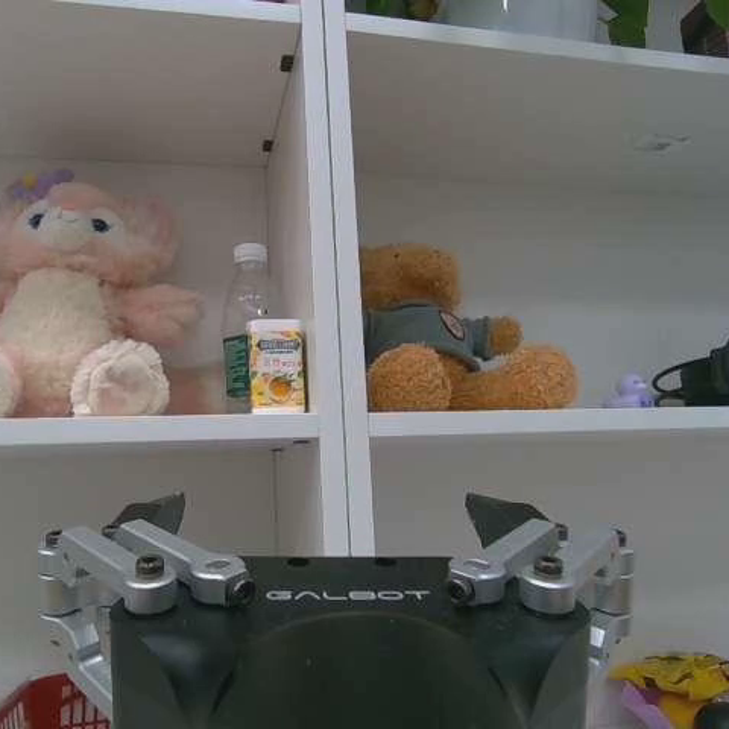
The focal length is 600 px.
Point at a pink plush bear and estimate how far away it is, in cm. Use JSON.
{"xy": [59, 337], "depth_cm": 50.3}
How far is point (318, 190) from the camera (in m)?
0.47
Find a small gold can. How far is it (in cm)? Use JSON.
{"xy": [277, 342], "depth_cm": 47.7}
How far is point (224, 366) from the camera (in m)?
0.62
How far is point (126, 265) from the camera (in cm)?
57.1
